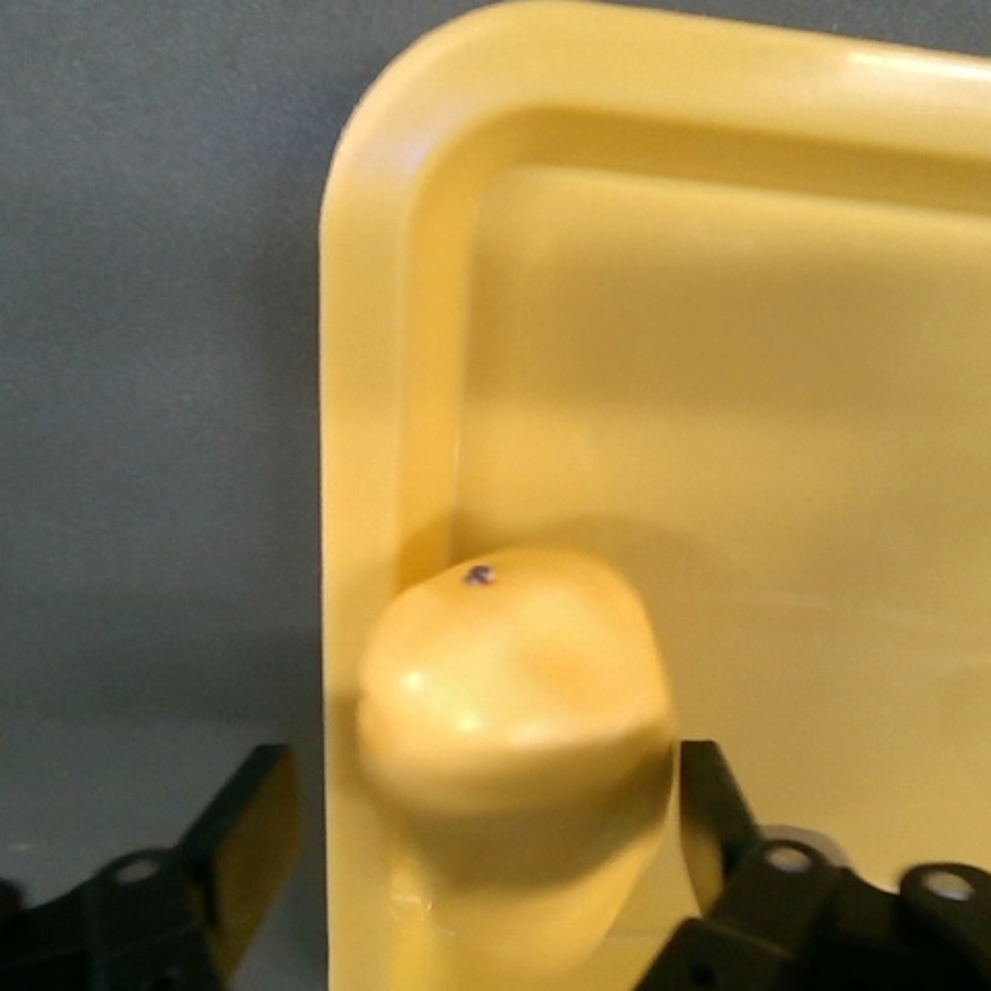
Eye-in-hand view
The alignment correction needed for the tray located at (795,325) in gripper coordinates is 0.063m to the right and 0.099m up.
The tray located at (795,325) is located 0.117m from the end effector's fingertips.
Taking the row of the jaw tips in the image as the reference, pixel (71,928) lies below it.
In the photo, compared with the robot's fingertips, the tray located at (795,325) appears higher.
